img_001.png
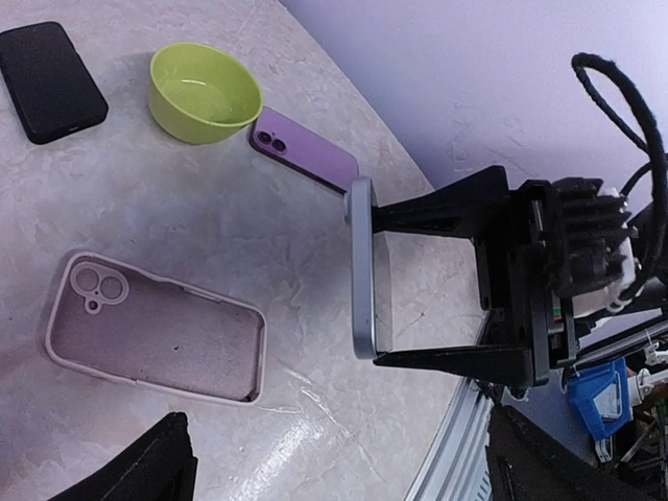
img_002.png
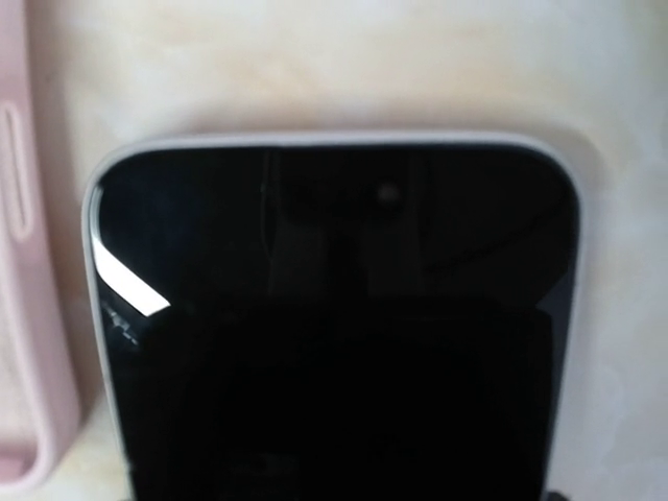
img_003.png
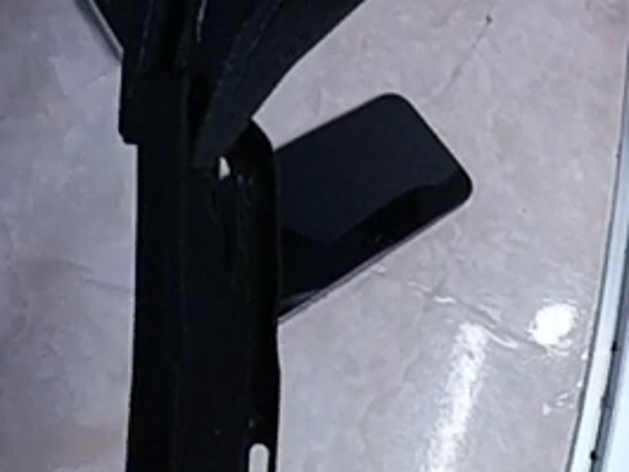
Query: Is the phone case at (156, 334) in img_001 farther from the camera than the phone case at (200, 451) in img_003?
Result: yes
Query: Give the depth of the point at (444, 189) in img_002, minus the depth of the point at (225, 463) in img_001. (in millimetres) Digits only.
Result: -139
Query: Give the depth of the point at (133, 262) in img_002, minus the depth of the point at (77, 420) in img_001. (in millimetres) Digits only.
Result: -89
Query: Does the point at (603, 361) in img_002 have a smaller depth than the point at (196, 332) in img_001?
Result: yes
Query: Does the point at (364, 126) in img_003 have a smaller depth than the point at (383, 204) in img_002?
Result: no
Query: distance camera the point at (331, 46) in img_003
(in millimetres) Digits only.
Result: 447
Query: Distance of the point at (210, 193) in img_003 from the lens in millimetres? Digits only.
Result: 194
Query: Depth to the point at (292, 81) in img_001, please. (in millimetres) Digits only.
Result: 473
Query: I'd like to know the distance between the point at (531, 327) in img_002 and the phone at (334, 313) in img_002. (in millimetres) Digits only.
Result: 30
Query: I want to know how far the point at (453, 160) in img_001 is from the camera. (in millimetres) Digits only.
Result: 646
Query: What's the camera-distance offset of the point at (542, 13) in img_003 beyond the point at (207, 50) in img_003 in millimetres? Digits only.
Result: 321
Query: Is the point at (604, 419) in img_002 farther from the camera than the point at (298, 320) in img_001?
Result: no
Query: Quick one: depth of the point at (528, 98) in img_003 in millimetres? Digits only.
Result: 464
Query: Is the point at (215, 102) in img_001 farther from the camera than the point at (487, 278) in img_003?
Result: no
